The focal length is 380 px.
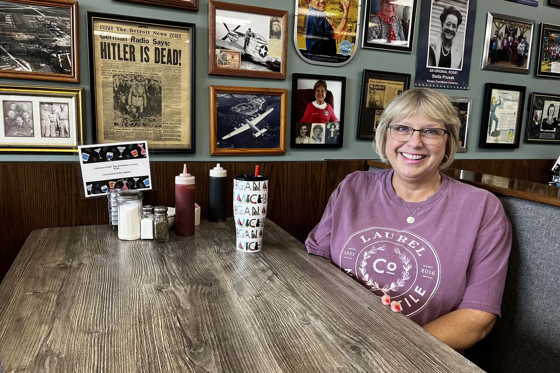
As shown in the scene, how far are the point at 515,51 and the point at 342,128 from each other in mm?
1300

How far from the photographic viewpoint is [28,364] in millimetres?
692

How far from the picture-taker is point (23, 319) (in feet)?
2.79

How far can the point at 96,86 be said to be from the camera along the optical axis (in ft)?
5.33

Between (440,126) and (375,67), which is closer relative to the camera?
(440,126)

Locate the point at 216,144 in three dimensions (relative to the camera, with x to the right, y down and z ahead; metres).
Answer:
(-0.31, -0.20, 1.84)

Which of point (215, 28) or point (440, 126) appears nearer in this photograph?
point (440, 126)

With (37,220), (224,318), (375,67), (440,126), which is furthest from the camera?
(375,67)

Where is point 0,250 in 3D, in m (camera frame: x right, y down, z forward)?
(-1.16, 0.26, 1.59)

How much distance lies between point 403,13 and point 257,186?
1.48 m

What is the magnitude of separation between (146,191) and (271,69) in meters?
0.83

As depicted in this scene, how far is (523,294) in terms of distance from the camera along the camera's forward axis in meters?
1.26

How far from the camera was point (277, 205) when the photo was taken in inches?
78.9

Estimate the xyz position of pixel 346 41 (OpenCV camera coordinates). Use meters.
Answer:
(0.35, -0.76, 2.02)

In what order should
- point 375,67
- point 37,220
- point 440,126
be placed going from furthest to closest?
point 375,67 → point 37,220 → point 440,126

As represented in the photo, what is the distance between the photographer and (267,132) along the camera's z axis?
76.2 inches

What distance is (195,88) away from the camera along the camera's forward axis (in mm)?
1769

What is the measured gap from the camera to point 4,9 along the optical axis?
4.83 ft

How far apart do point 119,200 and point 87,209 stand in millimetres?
400

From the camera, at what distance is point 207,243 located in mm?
1421

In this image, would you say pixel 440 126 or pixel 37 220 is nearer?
pixel 440 126

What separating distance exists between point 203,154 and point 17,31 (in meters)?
0.87

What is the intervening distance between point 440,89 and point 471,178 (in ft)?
2.89
